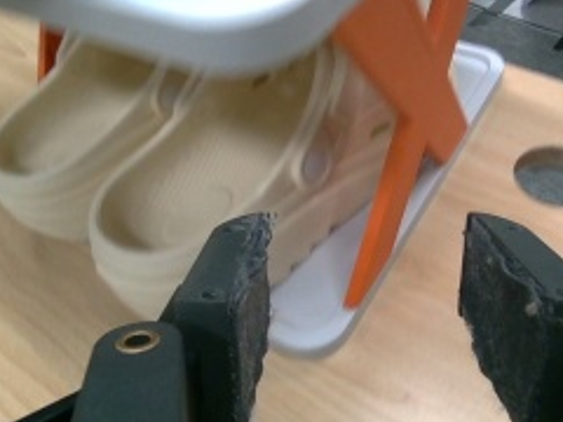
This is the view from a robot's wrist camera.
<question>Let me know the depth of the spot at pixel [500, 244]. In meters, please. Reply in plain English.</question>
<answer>In camera coordinates, the spot at pixel [500, 244] has a depth of 0.086 meters.</answer>
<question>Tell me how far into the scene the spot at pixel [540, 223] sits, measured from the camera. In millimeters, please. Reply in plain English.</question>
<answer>The distance from the camera to the spot at pixel [540, 223] is 268 millimeters.</answer>
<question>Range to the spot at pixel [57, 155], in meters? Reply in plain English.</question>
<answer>Along the camera's viewing axis, the spot at pixel [57, 155] is 0.303 meters out.</answer>
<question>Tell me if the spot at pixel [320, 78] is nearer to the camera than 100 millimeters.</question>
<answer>no</answer>
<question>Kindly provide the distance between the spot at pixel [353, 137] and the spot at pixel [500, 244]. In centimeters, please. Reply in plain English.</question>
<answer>Between the spot at pixel [353, 137] and the spot at pixel [500, 244], the distance is 16.6 centimeters.</answer>
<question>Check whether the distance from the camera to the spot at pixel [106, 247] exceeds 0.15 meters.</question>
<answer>yes</answer>
